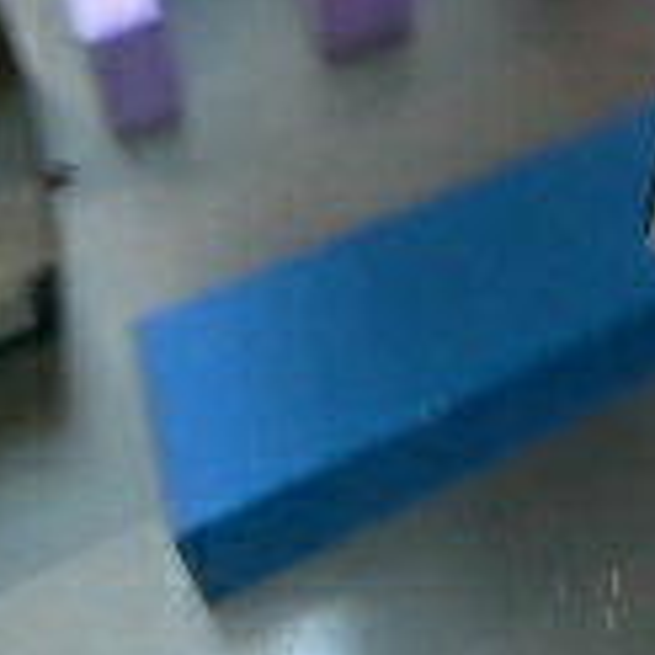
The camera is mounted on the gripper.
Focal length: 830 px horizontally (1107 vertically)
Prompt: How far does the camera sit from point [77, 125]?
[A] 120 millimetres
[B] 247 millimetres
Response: B

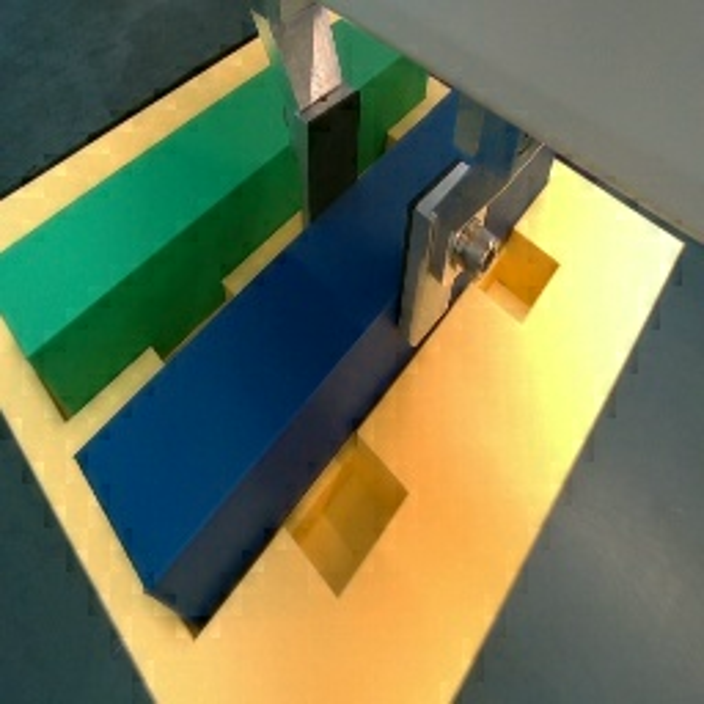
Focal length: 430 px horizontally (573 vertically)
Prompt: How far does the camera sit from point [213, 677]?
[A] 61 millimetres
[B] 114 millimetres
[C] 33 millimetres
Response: B

